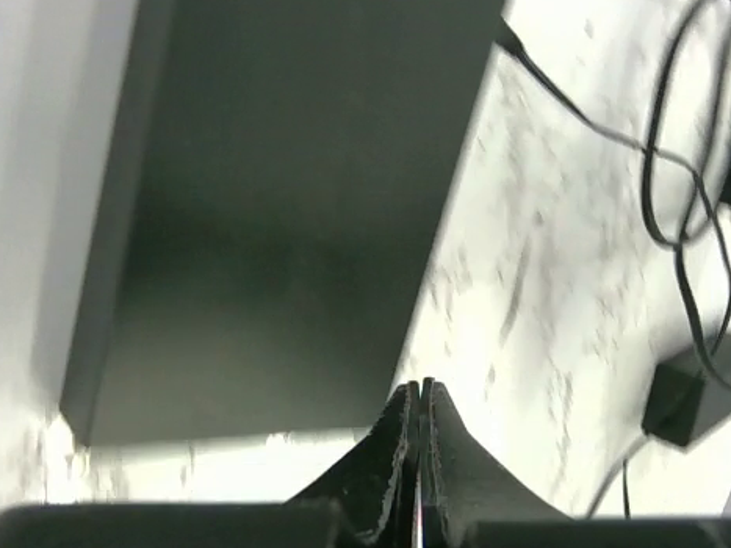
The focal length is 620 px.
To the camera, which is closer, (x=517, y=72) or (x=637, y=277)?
(x=517, y=72)

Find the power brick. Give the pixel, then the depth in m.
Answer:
[698, 390], 0.389 m

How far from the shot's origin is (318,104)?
164 mm

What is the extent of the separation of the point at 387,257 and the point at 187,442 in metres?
0.080

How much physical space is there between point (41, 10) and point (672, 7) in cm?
27.6

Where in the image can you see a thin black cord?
(581,119)

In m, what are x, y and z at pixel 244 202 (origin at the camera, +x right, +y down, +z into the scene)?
(-0.030, -0.018, 0.160)

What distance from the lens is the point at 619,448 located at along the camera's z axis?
16.26 inches

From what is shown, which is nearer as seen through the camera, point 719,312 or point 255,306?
point 255,306

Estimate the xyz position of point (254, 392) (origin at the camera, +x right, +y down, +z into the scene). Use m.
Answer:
(-0.032, 0.034, 0.180)

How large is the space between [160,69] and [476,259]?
0.154 metres

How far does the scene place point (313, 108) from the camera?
164 mm

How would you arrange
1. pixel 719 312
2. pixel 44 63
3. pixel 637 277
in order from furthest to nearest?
1. pixel 719 312
2. pixel 637 277
3. pixel 44 63

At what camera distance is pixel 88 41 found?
152 millimetres

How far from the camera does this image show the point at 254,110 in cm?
15.4

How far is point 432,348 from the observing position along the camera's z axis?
25.7 cm

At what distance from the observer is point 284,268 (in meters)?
0.173

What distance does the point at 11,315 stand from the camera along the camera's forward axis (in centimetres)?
15.8

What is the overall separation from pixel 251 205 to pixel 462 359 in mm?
144
